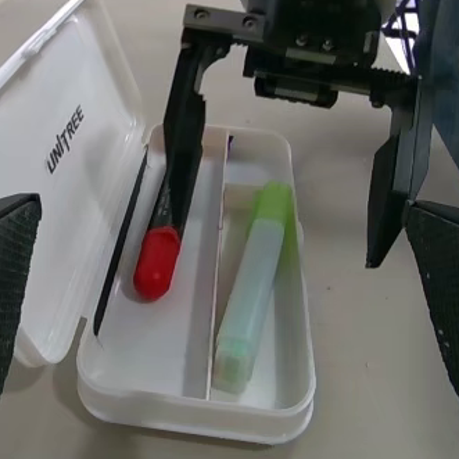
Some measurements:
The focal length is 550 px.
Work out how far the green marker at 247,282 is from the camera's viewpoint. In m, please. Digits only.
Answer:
0.236
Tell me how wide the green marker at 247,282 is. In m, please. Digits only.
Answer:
0.015
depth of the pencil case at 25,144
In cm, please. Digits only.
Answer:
20.3
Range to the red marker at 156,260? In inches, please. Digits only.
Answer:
9.5
